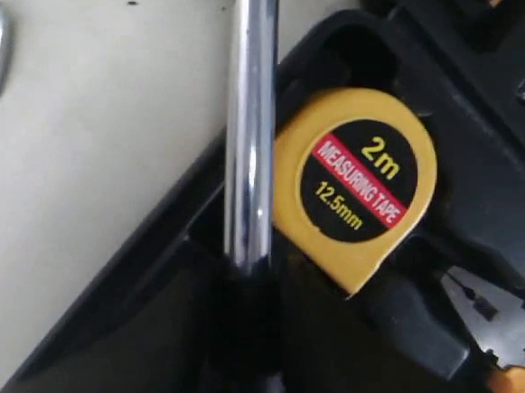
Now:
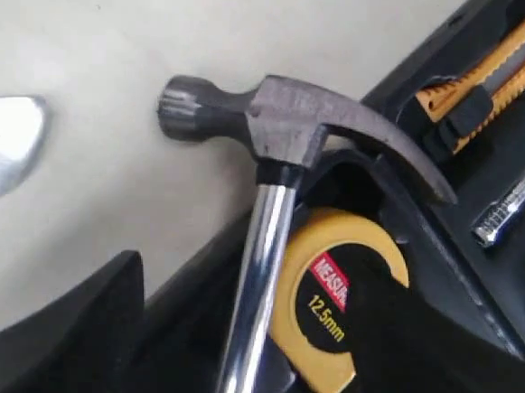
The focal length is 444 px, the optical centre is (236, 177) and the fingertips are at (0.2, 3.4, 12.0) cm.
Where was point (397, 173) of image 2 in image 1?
[415, 30]
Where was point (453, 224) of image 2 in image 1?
[492, 89]
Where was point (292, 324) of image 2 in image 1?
[300, 215]
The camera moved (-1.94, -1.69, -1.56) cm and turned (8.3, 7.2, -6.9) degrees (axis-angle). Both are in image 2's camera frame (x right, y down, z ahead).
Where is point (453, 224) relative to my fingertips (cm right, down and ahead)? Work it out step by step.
Match in image 1: (492, 89)
Lens distortion: small
With the camera's turn undone = (492, 89) rotated by (-8.3, -7.2, 6.9) degrees = (424, 183)
Parallax in y = 183 - 224 = -41 px
Pixels from centre = 183 - 177 = 6 px
Depth = (focal length * move down - pixels from centre * move ahead) / parallax = (444 * (-1.69) - 6 * (-1.56)) / (-41) = (-750.36 - (-9.36)) / (-41) = -741 / (-41) = 18.1 cm
Right of the camera = (x - centre x) * depth / focal length = (453 - 236) * 18.1 / 444 = 8.8 cm
Down from the camera = (y - centre y) * depth / focal length = (224 - 177) * 18.1 / 444 = 1.9 cm
From the fingertips = (right, down, depth) - fingertips = (8.8, 1.9, 18.1) - (0.2, 3.4, 12.0) = (8.6, -1.5, 6.1) cm
If I closed now, would that point be between the fingertips? no
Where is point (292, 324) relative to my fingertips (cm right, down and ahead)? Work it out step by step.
Match in image 1: (300, 215)
Lens distortion: small
With the camera's turn undone = (300, 215) rotated by (-8.3, -7.2, 6.9) degrees = (236, 285)
Parallax in x = 236 - 292 = -56 px
Pixels from centre = 236 - 236 = 0 px
Depth = (focal length * move right - pixels from centre * move ahead) / parallax = (444 * (-1.94) - 0 * (-1.56)) / (-56) = (-861.36 - 0) / (-56) = -861.36 / (-56) = 15.4 cm
Right of the camera = (x - centre x) * depth / focal length = (292 - 236) * 15.4 / 444 = 1.9 cm
Down from the camera = (y - centre y) * depth / focal length = (324 - 177) * 15.4 / 444 = 5.1 cm
From the fingertips = (right, down, depth) - fingertips = (1.9, 5.1, 15.4) - (0.2, 3.4, 12.0) = (1.7, 1.7, 3.4) cm
If I closed now, would that point be between the fingertips? no
